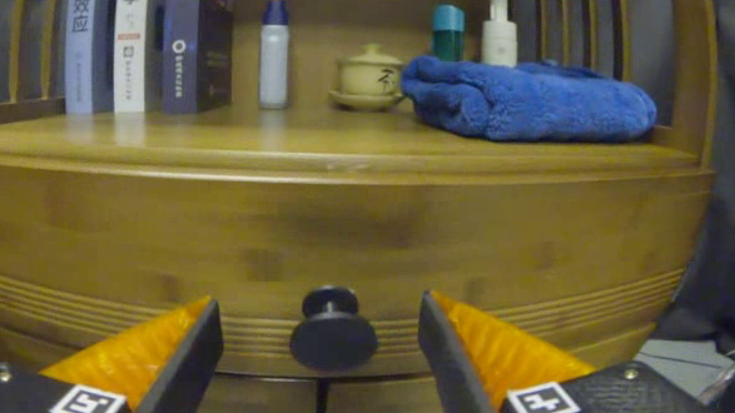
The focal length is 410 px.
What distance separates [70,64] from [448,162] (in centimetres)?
36.0

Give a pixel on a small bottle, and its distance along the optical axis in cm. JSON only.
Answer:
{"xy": [274, 54], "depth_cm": 40.1}

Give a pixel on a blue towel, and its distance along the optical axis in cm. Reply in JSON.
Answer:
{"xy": [529, 100], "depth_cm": 23.9}

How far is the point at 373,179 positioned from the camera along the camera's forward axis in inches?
7.15

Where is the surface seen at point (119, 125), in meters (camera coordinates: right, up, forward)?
(-0.173, 0.060, 0.244)

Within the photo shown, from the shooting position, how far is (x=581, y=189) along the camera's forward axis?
20.0cm

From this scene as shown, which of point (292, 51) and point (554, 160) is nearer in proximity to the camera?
point (554, 160)

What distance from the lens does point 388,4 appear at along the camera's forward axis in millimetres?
488

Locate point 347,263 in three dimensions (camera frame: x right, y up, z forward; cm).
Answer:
(-0.9, -3.1, 19.2)

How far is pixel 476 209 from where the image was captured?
19.2cm

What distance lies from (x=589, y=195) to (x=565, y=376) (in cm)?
14.0

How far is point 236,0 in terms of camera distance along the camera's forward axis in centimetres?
46.0

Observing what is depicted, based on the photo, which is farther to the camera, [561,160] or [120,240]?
[561,160]

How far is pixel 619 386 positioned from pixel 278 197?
0.151 meters

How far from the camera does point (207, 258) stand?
0.182 meters

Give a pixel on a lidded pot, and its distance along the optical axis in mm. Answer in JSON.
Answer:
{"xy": [371, 76], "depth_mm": 415}

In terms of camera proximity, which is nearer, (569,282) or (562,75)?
(569,282)

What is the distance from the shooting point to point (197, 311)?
140 millimetres

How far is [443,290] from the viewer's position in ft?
0.678

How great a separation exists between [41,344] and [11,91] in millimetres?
237
